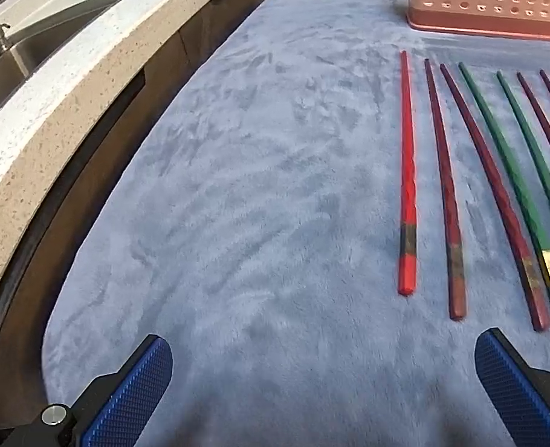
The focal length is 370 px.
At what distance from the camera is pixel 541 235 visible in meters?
0.16

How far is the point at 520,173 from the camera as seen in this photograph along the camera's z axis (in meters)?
0.19

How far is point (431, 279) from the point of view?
17.0 centimetres

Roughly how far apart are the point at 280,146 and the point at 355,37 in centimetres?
17.7

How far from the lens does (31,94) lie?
0.27 m

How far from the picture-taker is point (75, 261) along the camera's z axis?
0.767 ft

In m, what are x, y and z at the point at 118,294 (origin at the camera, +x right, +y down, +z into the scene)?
(-0.094, 0.042, 0.207)

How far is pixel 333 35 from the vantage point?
13.61 inches

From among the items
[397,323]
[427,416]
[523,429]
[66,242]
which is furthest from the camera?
[66,242]

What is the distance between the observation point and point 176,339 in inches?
7.16

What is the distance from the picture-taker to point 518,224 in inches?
6.73

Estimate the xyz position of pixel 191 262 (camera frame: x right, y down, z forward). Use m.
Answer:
(-0.048, 0.022, 0.210)

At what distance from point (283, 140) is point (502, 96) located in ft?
0.58

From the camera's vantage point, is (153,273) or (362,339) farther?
(153,273)

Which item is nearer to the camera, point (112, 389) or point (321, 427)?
point (112, 389)

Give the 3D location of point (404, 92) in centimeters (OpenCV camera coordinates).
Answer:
(9.8, -10.2, 26.2)

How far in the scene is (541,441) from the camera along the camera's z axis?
5.8 centimetres

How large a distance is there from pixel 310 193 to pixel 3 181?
20.2cm

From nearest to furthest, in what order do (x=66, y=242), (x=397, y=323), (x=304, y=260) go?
(x=397, y=323) → (x=304, y=260) → (x=66, y=242)

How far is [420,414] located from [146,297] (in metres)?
0.15

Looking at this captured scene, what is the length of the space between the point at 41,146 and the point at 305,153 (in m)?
0.19

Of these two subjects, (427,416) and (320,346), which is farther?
(320,346)

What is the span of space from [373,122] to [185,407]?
0.21 metres
